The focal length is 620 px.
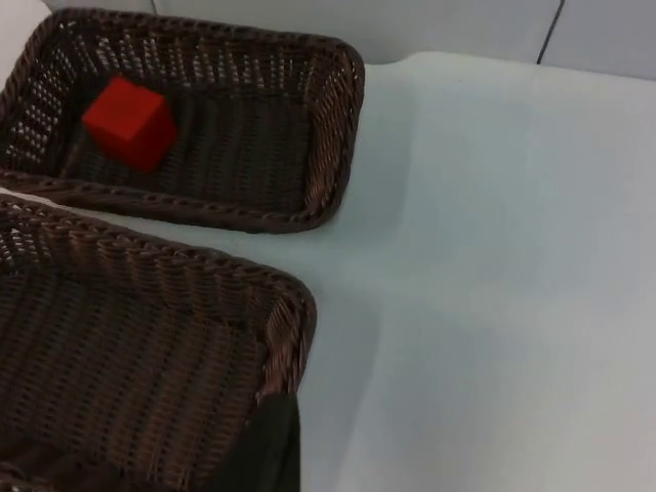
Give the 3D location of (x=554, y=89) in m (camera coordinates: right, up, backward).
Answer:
(0.218, 0.168, -0.606)

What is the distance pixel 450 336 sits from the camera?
0.49m

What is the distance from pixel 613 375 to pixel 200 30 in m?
0.44

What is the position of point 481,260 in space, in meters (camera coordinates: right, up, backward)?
(0.129, 0.002, -0.523)

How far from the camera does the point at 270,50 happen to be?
0.55m

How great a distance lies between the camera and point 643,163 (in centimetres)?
56.7

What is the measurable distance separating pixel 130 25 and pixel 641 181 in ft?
1.55

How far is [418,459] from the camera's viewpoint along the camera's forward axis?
1.481 ft

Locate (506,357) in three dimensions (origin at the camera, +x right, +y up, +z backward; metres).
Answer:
(0.139, -0.073, -0.485)

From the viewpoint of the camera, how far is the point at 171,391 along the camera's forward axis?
46.3cm

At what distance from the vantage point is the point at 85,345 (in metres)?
0.48

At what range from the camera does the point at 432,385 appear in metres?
0.48

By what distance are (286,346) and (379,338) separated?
94mm

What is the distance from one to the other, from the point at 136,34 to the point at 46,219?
0.20 m

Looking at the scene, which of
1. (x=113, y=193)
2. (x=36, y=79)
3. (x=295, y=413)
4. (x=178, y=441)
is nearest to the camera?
(x=295, y=413)

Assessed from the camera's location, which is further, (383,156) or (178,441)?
(383,156)

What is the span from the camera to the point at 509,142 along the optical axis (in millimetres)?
578

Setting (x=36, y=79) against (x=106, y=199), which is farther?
(x=36, y=79)

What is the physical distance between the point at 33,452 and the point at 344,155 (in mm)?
310

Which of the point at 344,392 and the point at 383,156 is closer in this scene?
the point at 344,392

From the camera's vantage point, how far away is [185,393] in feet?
1.51

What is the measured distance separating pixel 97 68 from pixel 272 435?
57.3cm

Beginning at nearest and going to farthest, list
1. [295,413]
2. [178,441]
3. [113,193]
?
[295,413]
[178,441]
[113,193]
